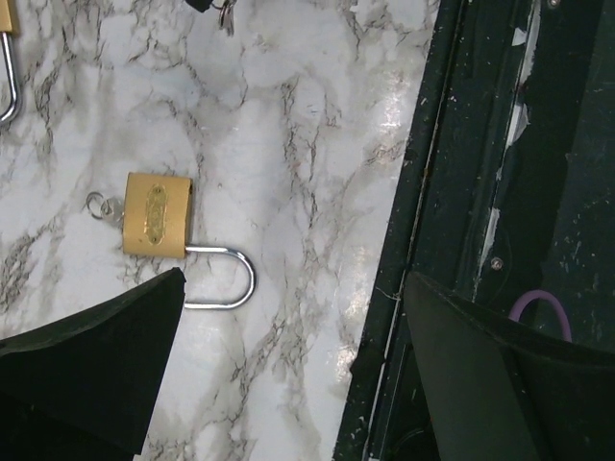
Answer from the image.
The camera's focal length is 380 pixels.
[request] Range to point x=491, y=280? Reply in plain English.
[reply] 0.339 meters or so.
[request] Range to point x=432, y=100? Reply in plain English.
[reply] 0.334 meters or so.
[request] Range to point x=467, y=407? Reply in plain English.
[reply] 0.093 meters or so.
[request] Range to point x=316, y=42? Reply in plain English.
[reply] 0.322 meters or so.
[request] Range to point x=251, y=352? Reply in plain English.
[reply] 0.328 meters or so.
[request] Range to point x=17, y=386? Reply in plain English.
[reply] 0.066 meters or so.
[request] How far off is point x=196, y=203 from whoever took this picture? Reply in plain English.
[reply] 0.320 meters, roughly.
